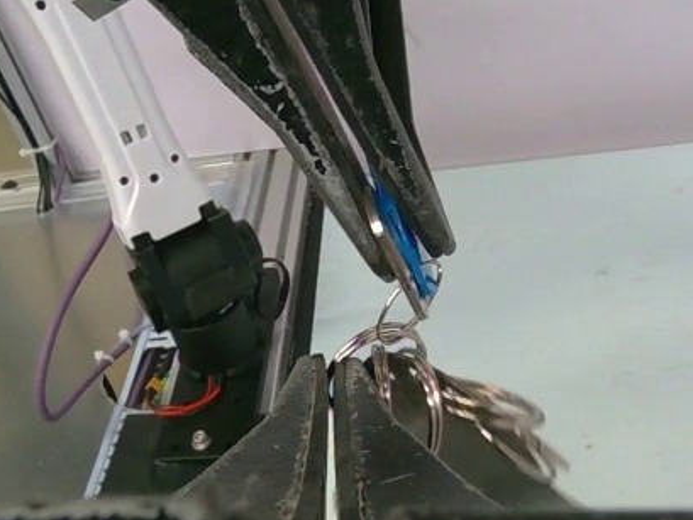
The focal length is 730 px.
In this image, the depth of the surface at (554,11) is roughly 706 millimeters.
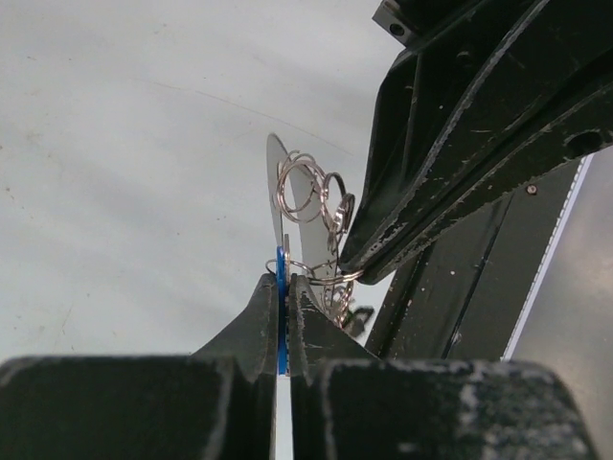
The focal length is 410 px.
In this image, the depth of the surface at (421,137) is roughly 140 millimeters.
